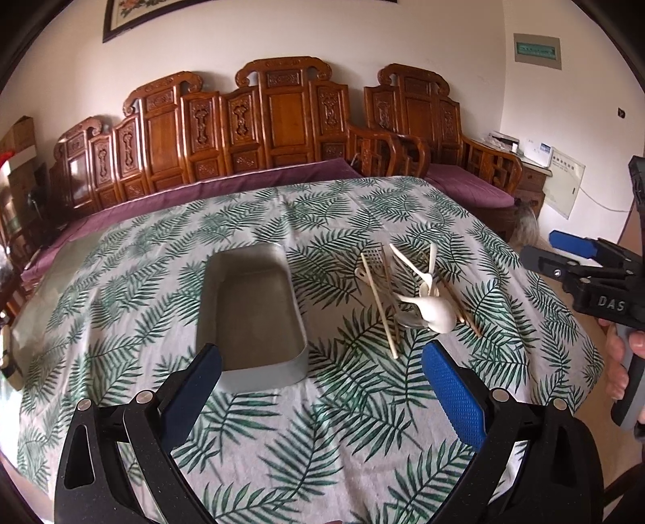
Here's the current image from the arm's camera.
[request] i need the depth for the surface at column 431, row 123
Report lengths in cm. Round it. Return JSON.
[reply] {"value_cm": 126}
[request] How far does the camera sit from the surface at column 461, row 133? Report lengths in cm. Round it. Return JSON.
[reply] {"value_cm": 129}
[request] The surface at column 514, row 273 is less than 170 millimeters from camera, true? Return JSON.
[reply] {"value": false}
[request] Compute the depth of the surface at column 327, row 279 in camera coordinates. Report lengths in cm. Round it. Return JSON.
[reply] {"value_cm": 39}
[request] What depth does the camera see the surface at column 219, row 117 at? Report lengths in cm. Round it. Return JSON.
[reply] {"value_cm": 105}
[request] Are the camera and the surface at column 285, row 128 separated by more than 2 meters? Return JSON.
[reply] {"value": false}
